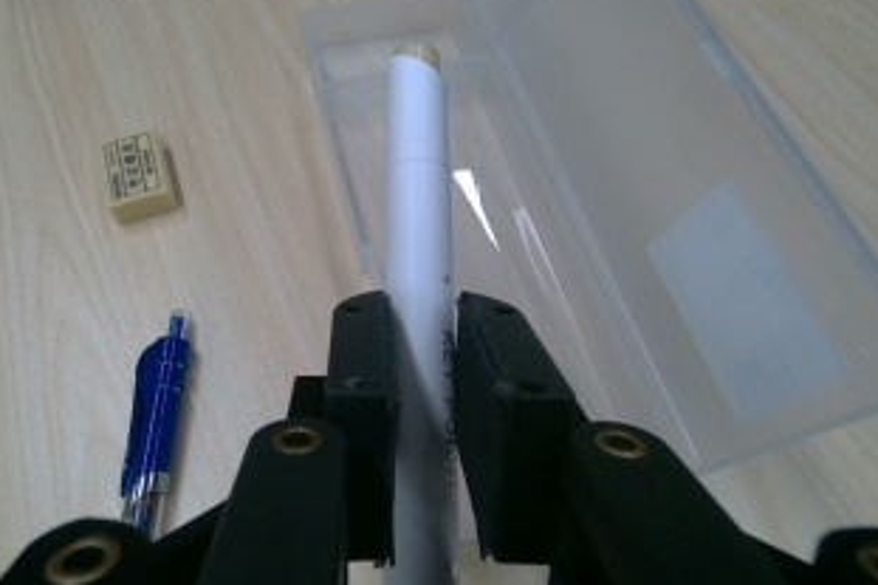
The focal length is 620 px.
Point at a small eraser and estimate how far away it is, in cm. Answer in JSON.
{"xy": [142, 196], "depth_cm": 22.1}
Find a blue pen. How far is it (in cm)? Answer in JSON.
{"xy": [165, 360], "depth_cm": 19.6}
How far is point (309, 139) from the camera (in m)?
0.248
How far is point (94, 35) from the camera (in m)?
0.275
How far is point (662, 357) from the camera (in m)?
0.180
